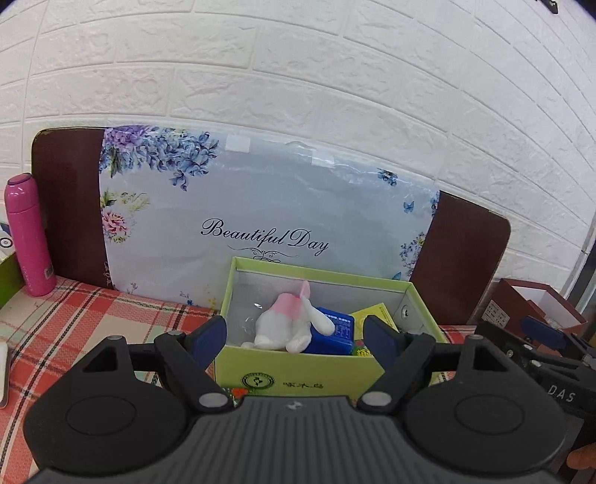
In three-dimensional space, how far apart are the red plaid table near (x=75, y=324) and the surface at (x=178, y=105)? ~13.2 inches
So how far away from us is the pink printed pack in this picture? There isn't a pink printed pack in this view.
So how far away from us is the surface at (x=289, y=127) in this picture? ~13.1 inches
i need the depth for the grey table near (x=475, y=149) I can't see the grey table here.
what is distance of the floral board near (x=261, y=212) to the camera ~14.0 inches
